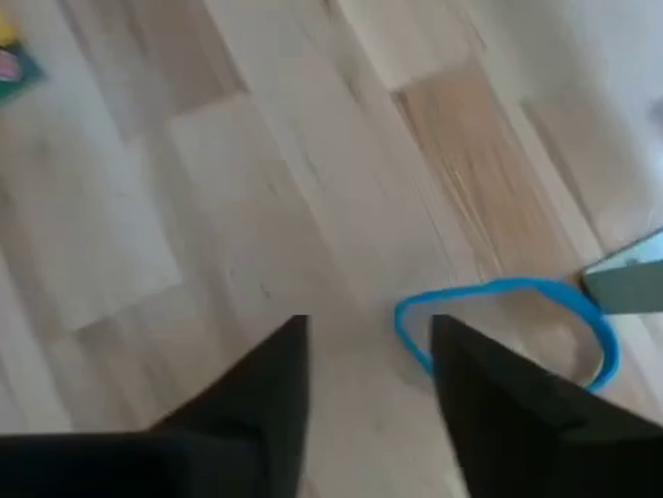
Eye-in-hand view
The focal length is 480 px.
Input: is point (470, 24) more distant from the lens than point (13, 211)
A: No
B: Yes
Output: B
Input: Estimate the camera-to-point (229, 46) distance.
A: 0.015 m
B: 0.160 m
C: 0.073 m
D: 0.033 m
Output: B
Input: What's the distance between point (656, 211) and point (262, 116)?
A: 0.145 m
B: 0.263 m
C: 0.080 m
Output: A
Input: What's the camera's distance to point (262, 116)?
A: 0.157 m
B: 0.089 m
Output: A
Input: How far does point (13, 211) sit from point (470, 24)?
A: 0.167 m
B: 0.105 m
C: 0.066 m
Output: A
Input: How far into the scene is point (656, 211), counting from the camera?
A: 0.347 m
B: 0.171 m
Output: B
